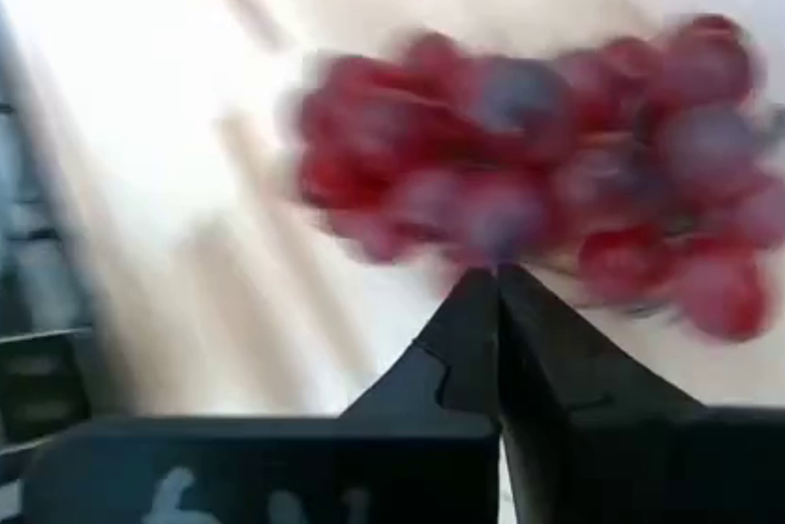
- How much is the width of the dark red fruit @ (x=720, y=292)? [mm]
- 18mm
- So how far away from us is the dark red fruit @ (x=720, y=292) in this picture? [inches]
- 4.1in
